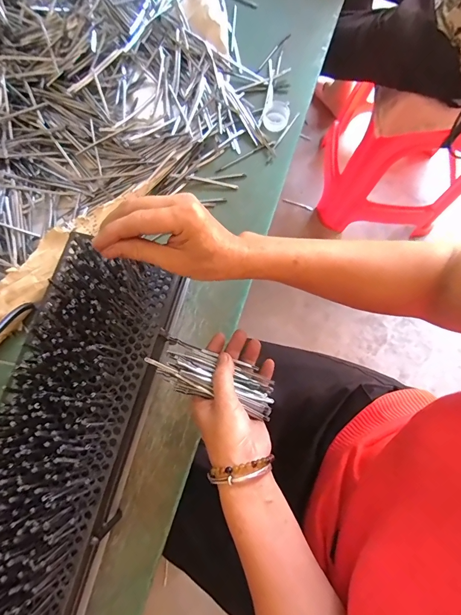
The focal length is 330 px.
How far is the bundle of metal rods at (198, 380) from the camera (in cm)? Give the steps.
Opposite edges: (146, 357), (274, 403)
True span ≈ 14.3 cm
Apparent span = √((274 - 146)² + (403 - 357)²) = 136 px
Distance from the camera = focal length · true span / apparent span = 330 · 14.3 / 136 = 34.7 cm
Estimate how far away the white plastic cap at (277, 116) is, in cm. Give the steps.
Opposite edges: (276, 100), (276, 133)
True span ≈ 5.2 cm
Apparent span = 133 - 100 = 33 px
Distance from the camera = focal length · true span / apparent span = 330 · 5.2 / 33 = 52.0 cm
